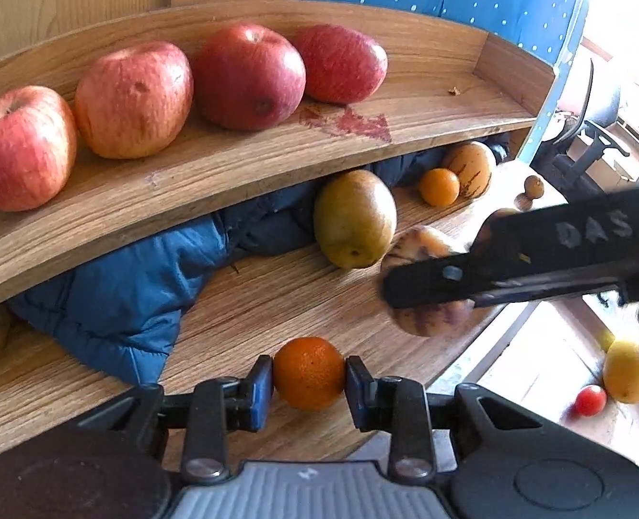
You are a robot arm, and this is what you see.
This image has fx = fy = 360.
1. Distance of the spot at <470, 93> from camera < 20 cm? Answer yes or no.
no
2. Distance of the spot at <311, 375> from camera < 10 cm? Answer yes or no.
no
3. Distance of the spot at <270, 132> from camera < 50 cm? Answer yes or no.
yes
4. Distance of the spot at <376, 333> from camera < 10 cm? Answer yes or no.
no
